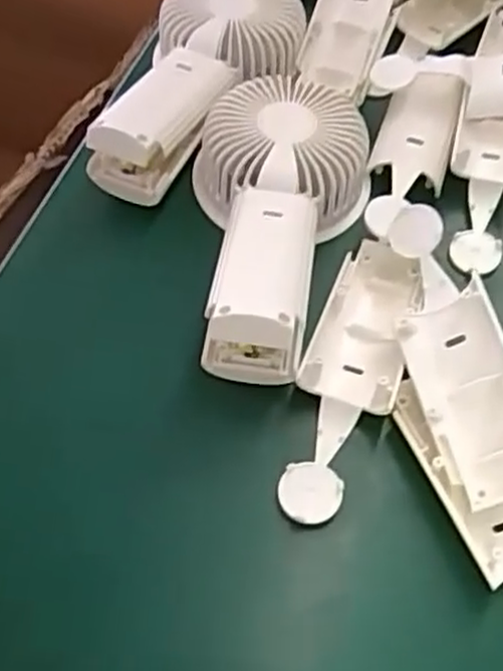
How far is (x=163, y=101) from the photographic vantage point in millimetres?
382

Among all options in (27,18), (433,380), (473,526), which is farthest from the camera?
(27,18)

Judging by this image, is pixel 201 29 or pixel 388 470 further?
pixel 201 29

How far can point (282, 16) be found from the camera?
15.87 inches

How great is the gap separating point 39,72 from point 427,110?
590 millimetres

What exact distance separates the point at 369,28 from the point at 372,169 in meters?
0.09

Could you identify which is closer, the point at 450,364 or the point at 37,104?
the point at 450,364

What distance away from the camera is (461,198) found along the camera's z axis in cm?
38.4

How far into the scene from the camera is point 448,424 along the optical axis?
298 millimetres

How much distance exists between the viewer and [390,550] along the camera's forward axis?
285 millimetres

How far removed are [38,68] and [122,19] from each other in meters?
0.19

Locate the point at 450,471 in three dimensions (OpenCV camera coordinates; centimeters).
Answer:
(7.7, 5.2, 28.7)

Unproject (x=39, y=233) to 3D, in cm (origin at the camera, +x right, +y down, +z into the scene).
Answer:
(-10.5, -5.1, 37.1)

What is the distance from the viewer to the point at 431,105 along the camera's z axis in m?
0.39

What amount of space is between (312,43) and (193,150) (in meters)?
0.10

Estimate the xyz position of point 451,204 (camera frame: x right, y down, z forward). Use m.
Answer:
(0.105, -0.068, 0.385)

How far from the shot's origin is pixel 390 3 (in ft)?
1.36

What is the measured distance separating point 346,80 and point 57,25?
462 mm

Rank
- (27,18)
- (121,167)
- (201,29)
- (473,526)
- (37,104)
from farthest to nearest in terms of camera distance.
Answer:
(37,104) → (27,18) → (201,29) → (121,167) → (473,526)

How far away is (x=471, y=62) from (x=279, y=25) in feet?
0.35

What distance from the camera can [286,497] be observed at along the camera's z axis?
29.2 centimetres

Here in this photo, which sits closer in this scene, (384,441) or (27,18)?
(384,441)

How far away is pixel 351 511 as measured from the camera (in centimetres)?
29.1
